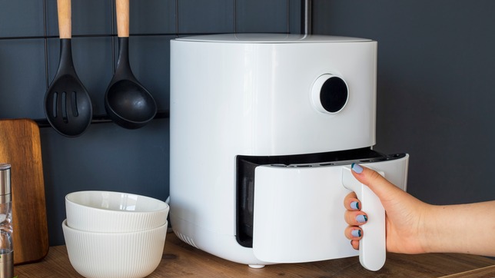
**Let me know the depth of the ribbed bowl @ (114, 253).**
Around 1.50 metres.

**What's the straight distance from the white air fryer @ (274, 147) over to the white ceramic bowl @ (114, 211)?**
My estimate is 0.24 metres.

**depth from camera for the white ceramic bowl @ (114, 211)**
I'd estimate 1.48 metres.

